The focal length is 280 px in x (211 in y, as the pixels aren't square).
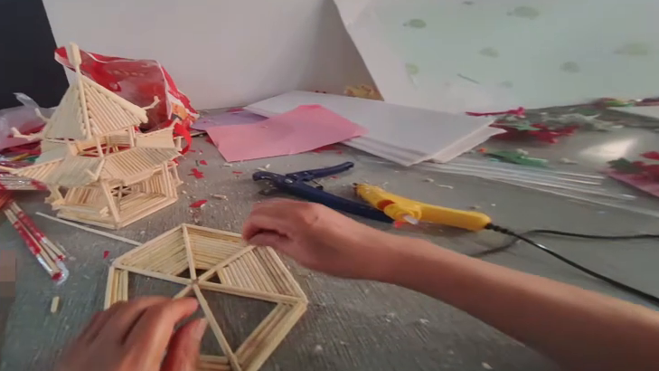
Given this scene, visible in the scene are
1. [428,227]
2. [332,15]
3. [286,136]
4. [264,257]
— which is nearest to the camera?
[264,257]

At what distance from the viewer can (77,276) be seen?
243mm

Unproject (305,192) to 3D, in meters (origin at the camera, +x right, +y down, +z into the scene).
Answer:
(-0.032, 0.014, 0.443)

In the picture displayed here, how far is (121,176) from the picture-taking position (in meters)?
0.285

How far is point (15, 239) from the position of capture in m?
0.254

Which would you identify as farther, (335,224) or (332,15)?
(332,15)

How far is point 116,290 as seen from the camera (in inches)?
9.59

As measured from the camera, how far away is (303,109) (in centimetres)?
74.2

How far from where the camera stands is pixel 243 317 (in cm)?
26.8

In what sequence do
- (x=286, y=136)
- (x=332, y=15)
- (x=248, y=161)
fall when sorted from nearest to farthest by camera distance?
(x=248, y=161), (x=286, y=136), (x=332, y=15)

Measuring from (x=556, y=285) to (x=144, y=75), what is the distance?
2.373 feet

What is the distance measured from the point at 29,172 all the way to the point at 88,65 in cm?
38.9

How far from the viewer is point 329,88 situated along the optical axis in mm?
975

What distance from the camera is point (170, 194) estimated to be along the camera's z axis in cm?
38.6

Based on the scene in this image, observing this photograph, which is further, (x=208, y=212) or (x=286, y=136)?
(x=286, y=136)

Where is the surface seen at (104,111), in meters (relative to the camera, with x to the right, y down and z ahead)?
(-0.244, -0.110, 0.254)

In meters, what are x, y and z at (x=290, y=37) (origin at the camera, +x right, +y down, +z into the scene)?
(-0.092, -0.598, 0.846)

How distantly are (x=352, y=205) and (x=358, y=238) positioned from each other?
0.175 metres

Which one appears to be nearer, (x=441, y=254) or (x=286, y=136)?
(x=441, y=254)

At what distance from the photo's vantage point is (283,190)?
1.450ft

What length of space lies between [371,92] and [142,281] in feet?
2.988

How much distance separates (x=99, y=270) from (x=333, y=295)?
234mm

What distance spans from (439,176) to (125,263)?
19.46 inches
